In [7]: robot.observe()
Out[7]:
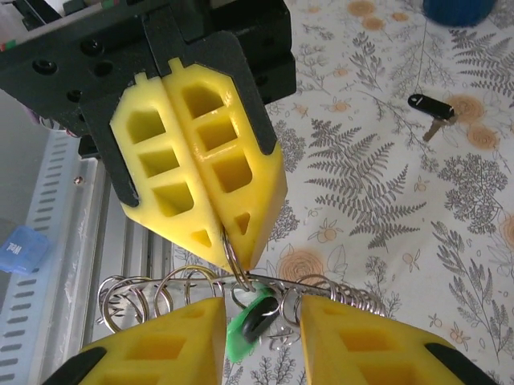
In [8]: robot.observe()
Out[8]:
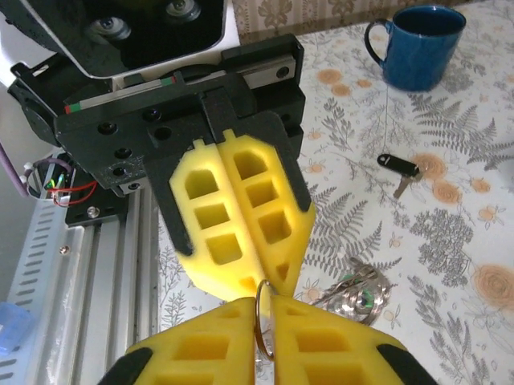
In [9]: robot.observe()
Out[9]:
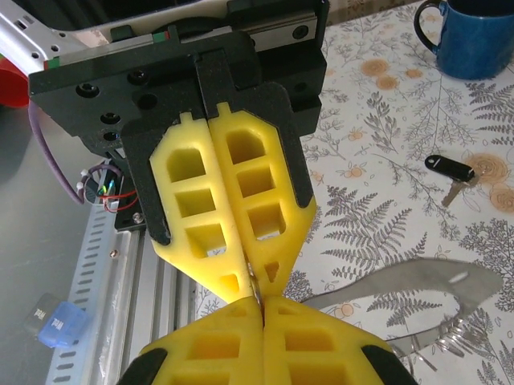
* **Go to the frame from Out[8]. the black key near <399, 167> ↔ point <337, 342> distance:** 33.6 centimeters
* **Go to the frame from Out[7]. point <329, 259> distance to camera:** 27.0 centimeters
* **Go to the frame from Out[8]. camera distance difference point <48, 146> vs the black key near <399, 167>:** 9.3 centimeters
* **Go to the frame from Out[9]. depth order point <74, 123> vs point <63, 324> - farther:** point <63, 324>
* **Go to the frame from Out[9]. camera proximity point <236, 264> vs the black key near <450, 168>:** point <236, 264>
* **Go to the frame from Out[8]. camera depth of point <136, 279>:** 32.0 centimeters
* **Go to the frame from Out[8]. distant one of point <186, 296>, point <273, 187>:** point <186, 296>
